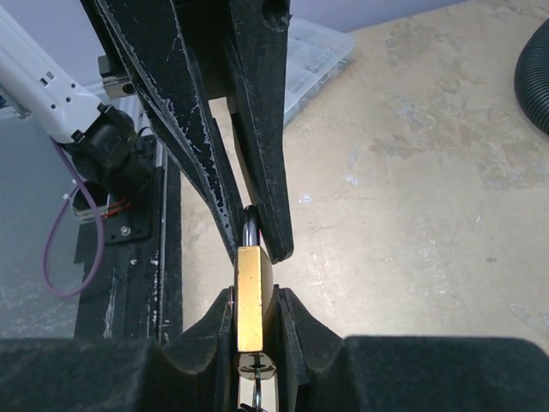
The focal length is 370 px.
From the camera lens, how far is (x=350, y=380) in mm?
36

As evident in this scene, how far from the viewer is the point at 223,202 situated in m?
0.122

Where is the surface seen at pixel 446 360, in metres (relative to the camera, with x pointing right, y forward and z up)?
(0.015, 0.033, -0.014)

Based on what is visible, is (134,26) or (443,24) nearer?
(134,26)

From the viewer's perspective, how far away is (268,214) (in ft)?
0.409

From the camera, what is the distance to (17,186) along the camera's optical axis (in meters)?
0.630

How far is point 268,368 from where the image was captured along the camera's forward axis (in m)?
0.107

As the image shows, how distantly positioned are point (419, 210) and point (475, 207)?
6.7 cm

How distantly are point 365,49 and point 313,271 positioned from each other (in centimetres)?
42.3

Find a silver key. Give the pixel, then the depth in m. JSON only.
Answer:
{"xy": [256, 368], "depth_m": 0.106}

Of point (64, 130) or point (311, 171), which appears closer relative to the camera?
point (64, 130)

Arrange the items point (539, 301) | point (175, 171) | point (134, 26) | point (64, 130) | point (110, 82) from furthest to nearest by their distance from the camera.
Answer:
1. point (175, 171)
2. point (64, 130)
3. point (539, 301)
4. point (110, 82)
5. point (134, 26)

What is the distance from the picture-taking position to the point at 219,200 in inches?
4.79

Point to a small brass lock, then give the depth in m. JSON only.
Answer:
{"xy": [252, 296], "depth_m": 0.105}

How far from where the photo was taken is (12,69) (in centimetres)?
37.7

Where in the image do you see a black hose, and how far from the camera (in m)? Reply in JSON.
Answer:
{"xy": [543, 93], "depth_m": 0.491}

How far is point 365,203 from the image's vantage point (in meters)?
0.495

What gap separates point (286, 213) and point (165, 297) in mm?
394

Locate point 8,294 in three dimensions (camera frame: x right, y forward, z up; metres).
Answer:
(-0.382, 0.516, -0.127)

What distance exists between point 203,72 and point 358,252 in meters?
0.381
